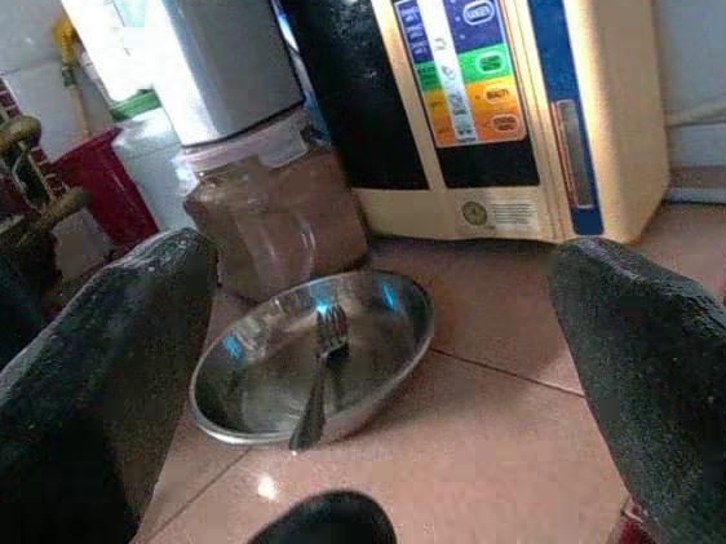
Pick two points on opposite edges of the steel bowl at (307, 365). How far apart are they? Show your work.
Physical span ≈ 14.9 cm
Endpoints: (192, 409), (433, 319)
Span in the image = sqrt((433 - 192)^2 + (409 - 319)^2) = 257 px
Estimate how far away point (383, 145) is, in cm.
40.0
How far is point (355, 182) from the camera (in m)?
0.445
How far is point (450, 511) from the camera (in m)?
0.224
